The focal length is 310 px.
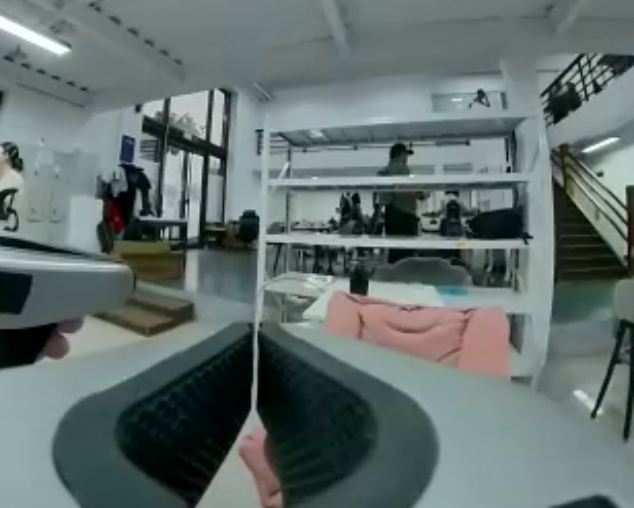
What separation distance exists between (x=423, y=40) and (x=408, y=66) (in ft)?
0.982

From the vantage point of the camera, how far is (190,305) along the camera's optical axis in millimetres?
3328

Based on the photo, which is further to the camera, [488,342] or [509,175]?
[509,175]

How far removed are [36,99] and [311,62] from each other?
3.586m

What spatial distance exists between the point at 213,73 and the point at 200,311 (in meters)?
2.729

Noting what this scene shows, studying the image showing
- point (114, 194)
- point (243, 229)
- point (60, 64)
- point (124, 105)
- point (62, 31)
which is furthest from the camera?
point (243, 229)

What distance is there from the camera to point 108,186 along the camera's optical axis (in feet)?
12.723

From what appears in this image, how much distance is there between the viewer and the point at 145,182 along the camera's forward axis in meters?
4.393

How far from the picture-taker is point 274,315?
9.181 feet

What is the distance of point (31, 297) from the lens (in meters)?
0.103

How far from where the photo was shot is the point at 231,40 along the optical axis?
2456 millimetres

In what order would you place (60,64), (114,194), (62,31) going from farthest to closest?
(114,194), (60,64), (62,31)

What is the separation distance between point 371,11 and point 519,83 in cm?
144.0

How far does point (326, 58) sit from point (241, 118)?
3438 millimetres

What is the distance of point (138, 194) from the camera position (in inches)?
169.54

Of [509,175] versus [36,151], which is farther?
[36,151]

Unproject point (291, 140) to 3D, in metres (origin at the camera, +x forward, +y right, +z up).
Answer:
(2.629, -0.212, 0.994)

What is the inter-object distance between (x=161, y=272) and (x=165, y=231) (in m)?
1.228

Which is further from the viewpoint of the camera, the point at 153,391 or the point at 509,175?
the point at 509,175

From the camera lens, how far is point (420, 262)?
8.677 ft

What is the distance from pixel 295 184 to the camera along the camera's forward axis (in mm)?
2258

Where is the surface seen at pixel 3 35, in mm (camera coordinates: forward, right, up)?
(1649, -3189, 2041)

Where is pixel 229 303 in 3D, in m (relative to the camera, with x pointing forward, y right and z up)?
(3.668, -1.012, -0.610)
